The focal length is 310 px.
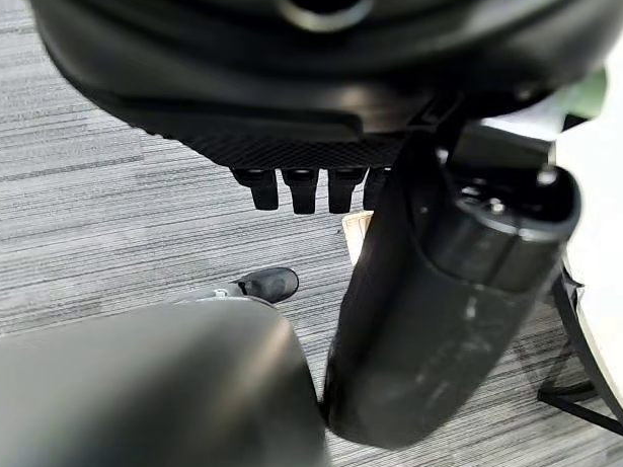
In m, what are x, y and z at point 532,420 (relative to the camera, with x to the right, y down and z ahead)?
(0.471, 0.399, 0.619)

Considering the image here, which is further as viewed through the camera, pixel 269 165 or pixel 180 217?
pixel 180 217

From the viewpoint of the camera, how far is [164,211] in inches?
23.79

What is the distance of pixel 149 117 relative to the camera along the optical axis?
0.200 ft

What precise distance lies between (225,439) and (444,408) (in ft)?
0.154

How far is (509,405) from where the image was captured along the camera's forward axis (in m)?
0.619

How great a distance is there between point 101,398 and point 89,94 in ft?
0.192

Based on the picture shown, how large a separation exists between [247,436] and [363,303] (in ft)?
0.134

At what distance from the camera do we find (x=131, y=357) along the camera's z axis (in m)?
0.072

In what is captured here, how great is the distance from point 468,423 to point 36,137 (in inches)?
39.80

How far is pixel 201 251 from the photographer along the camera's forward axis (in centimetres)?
60.0

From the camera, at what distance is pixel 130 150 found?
0.614m

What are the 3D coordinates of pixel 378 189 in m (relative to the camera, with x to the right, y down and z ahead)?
(0.025, -0.016, 0.116)

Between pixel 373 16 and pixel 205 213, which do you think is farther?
pixel 205 213

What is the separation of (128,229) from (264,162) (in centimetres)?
60.1

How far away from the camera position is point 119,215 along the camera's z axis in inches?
23.43

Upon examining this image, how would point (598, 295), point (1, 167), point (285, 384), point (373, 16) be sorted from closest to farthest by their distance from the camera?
point (373, 16)
point (285, 384)
point (598, 295)
point (1, 167)

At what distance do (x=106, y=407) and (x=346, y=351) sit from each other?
0.050 m

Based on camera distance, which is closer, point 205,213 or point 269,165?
point 269,165

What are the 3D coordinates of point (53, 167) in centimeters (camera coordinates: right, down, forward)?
(-47.8, -12.1, 59.6)

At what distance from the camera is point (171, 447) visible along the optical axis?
0.061m

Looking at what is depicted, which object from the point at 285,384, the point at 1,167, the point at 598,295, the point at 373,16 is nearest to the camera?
the point at 373,16

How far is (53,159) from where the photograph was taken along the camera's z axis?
1.961ft
